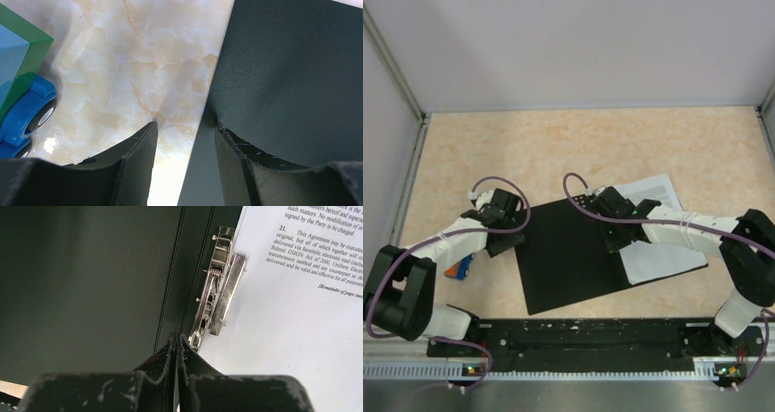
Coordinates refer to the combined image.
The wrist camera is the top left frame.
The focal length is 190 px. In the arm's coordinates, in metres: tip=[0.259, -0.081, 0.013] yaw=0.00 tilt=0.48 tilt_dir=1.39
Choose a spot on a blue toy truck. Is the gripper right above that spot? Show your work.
Blue toy truck: pixel (36, 92)
Spot straight below the gripper: (184, 124)
Gap right in the picture ~ -0.095 m
Gap up in the picture ~ 0.037 m
Picture right, in the arm's axes = (cos(yaw), sin(yaw)) = (cos(0.00), sin(0.00)) = (1.000, 0.000)
Picture up, in the arm's axes = (-sin(yaw), cos(yaw)) = (0.000, 1.000)
Move = gap right * picture right + gap up * picture up = -0.095 * (1.000, 0.000) + 0.037 * (0.000, 1.000) = (-0.095, 0.037) m
Goal = tip + move = (0.259, -0.081) + (-0.095, 0.037) = (0.164, -0.044) m
Length of the move = sqrt((-0.095)**2 + 0.037**2) = 0.102 m
Lined up (within 0.02 m)? 0.102 >= 0.02, so no
